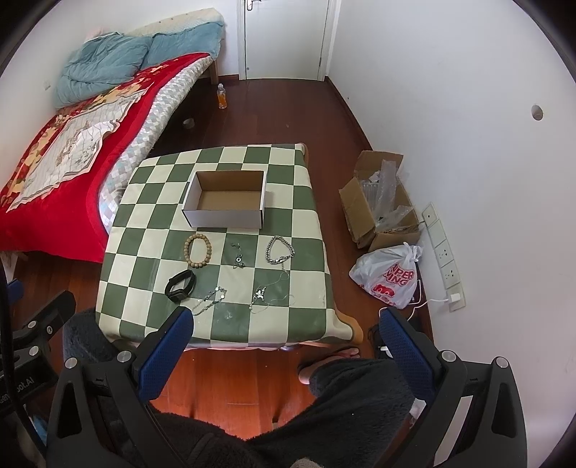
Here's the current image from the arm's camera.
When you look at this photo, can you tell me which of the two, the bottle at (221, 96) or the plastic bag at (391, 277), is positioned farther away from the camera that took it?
the bottle

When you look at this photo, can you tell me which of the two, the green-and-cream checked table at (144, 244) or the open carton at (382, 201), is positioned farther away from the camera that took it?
the open carton

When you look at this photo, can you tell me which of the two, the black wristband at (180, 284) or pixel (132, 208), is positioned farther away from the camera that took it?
pixel (132, 208)

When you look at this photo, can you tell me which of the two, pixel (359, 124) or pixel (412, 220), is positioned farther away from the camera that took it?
pixel (359, 124)

